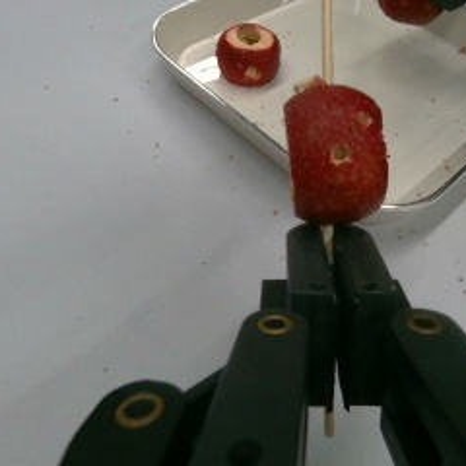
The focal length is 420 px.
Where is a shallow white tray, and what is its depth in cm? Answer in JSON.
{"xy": [457, 78], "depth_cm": 21.4}
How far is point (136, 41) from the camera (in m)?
0.212
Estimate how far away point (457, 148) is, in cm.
18.5
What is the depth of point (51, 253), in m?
0.143
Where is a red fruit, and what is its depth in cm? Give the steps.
Pixel: (249, 47)
Edge pixels: (216, 55), (280, 55)
Size in the image = 280 − 216 = 64 px
Actual size ≈ 2.8 cm
Depth = focal length × actual size ÷ size in the image = 420 × 2.8 ÷ 64 = 18.4 cm
